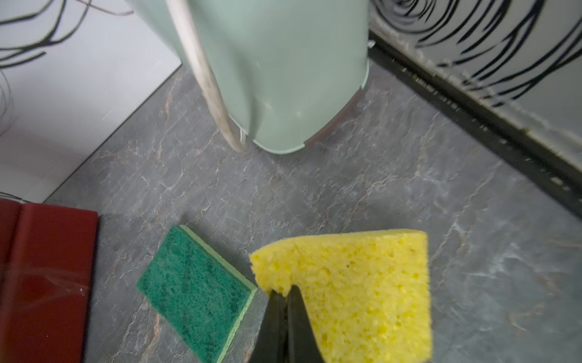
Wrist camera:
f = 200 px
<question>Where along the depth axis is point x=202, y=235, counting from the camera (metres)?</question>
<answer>0.228m</answer>
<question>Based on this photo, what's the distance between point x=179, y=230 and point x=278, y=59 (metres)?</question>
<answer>0.189m</answer>
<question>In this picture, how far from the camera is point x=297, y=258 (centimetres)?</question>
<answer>9.2cm</answer>
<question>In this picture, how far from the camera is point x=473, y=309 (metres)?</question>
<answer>0.136m</answer>
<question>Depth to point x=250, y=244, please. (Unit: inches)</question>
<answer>8.1in</answer>
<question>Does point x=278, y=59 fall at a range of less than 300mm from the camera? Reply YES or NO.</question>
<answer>YES</answer>
